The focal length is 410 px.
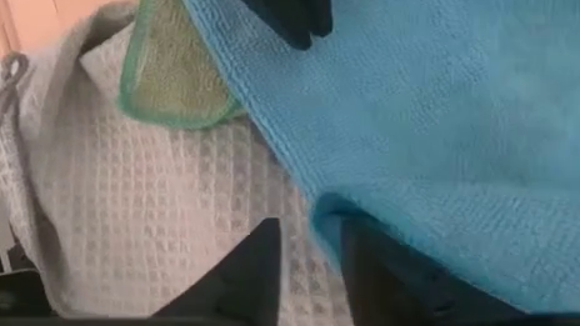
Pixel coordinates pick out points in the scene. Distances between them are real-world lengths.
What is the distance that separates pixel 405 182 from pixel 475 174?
0.90 inches

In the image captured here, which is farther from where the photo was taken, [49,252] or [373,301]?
[49,252]

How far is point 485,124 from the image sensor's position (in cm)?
13.8

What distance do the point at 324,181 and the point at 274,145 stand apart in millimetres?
23

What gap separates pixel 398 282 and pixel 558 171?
3.64 inches

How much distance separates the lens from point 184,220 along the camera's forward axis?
181 millimetres

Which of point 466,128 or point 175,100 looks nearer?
point 466,128

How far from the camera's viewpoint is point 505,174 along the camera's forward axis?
13.5 cm

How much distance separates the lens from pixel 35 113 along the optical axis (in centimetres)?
18.4

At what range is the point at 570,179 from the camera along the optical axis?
0.425 feet

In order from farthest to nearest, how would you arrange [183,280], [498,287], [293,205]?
[183,280] > [293,205] > [498,287]

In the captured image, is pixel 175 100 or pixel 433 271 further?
pixel 175 100

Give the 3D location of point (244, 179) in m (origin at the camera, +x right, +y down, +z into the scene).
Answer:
(-0.018, 0.006, 0.160)

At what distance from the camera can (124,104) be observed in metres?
0.17

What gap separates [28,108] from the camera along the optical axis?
0.18m

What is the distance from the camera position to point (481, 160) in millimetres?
137

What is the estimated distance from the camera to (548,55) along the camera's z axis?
136mm

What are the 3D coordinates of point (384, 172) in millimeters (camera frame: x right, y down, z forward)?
(32, 3, 141)

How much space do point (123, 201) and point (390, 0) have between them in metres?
0.15

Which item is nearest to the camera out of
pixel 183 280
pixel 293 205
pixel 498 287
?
pixel 498 287

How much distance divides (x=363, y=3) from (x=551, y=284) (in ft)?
0.35

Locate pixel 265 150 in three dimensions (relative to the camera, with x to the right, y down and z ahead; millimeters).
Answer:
(-10, -5, 159)

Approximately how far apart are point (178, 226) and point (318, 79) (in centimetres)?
9.5
